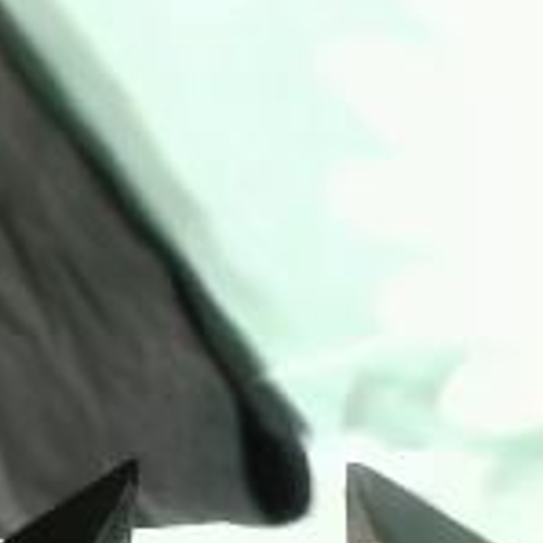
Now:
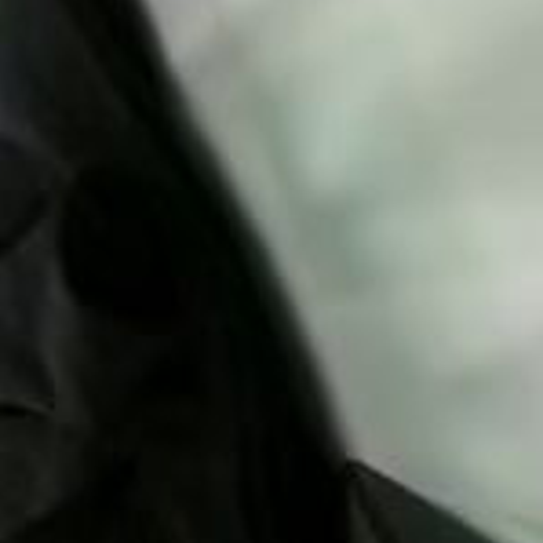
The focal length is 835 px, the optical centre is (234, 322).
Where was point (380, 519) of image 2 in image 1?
on the gripper
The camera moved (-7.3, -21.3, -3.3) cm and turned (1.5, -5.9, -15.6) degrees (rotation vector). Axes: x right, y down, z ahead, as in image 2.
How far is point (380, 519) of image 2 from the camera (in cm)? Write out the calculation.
Match in image 1: it moves with the camera, so can't triangulate
Depth ≈ 16.6 cm
